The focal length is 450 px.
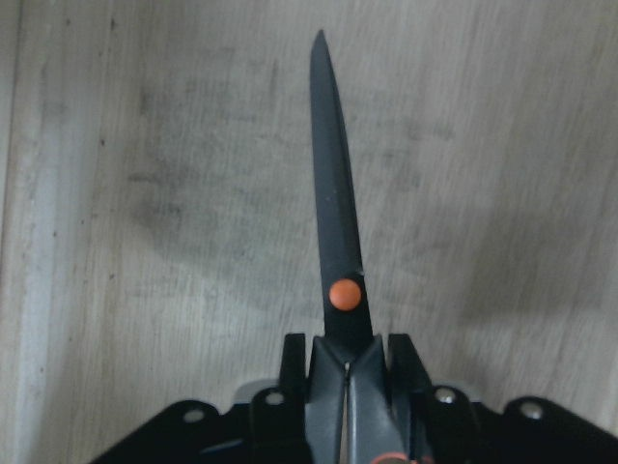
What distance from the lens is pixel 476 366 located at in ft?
0.580

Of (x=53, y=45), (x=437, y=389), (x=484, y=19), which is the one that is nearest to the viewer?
(x=437, y=389)

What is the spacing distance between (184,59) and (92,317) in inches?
4.27

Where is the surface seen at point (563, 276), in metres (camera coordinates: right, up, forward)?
(0.097, -0.018, 0.173)

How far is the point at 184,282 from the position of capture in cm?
17.6

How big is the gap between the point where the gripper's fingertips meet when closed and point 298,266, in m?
0.050

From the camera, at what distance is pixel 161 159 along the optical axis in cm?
17.1

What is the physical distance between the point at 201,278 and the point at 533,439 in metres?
0.123

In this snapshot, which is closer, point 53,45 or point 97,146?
point 53,45

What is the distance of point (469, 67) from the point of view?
0.539 feet

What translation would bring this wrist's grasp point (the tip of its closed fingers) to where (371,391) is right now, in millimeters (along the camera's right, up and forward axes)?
(7, 7, -17)

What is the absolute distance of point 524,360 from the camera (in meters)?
0.177

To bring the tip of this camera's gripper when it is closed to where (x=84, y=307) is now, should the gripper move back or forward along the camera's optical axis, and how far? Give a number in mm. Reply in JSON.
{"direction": "forward", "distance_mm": 20}

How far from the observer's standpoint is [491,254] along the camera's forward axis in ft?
0.564

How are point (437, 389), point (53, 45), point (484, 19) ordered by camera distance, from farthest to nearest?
1. point (484, 19)
2. point (53, 45)
3. point (437, 389)

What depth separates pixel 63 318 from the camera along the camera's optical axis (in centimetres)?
16.9

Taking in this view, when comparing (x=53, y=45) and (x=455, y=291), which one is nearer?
(x=53, y=45)

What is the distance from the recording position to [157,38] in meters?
0.167

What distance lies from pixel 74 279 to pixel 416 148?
14.0 centimetres

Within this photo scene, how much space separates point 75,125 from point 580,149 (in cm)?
18.5

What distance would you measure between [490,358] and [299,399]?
9.5 centimetres

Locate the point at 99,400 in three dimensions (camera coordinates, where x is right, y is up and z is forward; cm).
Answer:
(-8.8, -7.0, 18.4)

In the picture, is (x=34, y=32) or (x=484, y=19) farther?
(x=484, y=19)

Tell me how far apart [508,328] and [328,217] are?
8.7 centimetres

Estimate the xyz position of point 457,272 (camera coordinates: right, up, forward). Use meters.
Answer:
(0.056, -0.016, 0.173)

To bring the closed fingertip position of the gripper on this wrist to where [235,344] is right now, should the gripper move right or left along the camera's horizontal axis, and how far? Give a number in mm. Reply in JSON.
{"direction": "left", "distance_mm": 43}

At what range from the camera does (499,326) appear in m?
0.175
